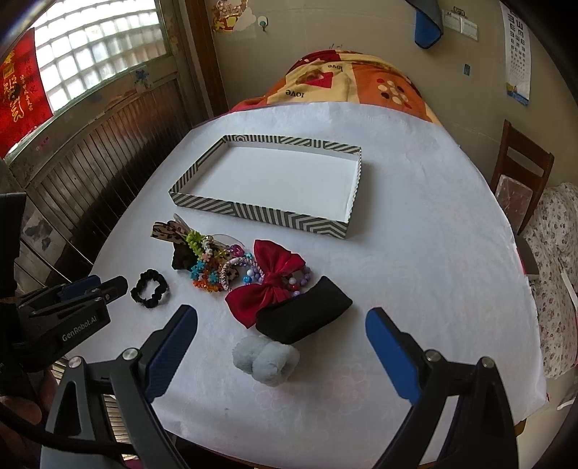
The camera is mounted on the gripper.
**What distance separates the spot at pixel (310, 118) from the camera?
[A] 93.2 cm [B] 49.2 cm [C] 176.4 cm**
B

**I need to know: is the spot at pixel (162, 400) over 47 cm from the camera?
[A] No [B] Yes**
A

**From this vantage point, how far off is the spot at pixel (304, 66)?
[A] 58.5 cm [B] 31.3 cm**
A

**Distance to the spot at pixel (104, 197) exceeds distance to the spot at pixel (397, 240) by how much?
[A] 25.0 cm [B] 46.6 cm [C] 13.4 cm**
C

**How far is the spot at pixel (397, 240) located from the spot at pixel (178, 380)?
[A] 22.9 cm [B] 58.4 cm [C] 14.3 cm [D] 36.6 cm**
D

